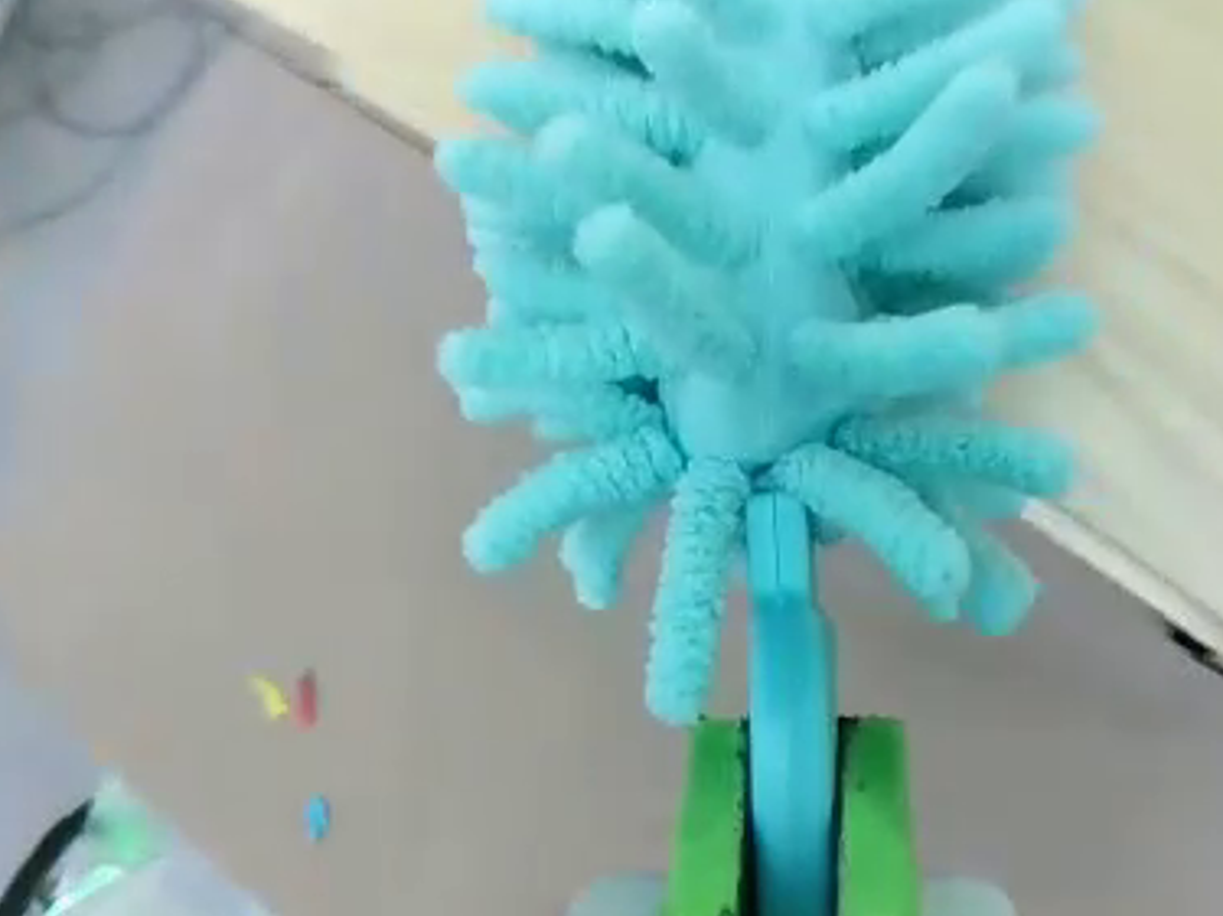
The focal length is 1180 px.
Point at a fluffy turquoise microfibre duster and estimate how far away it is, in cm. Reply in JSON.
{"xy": [764, 223], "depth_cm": 11.5}
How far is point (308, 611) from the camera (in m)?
0.582
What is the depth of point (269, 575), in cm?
58.6
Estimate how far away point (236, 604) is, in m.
0.590
